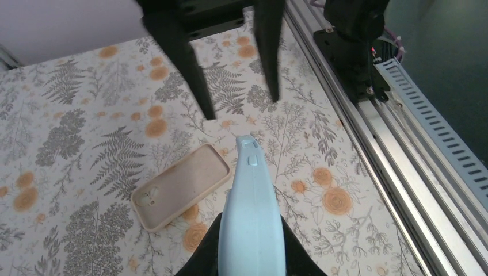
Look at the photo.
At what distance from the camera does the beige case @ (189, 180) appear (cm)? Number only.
39.3
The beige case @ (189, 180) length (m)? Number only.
0.153
